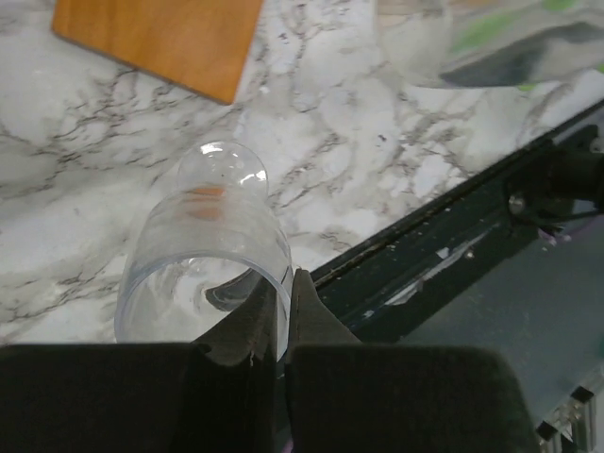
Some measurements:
Give the depth of the spot at (97, 79) relative to the camera.

About 25.6 cm

The spot at (31, 54) and the spot at (447, 260): which of them is farther from the lens?

The spot at (447, 260)

From the viewpoint of this shot, is the spot at (379, 133) under 21 cm away? Return a boolean.

False

How far does the spot at (549, 146) lie from the point of view of this shot?

About 49.8 cm

The spot at (4, 158) is less than 10 cm from camera, true? Return a boolean.

False

Depth of the spot at (298, 355) from the viewer?

About 3.4 cm

What's the length of the vector from the spot at (549, 146) to the spot at (97, 79)?

About 53.6 cm

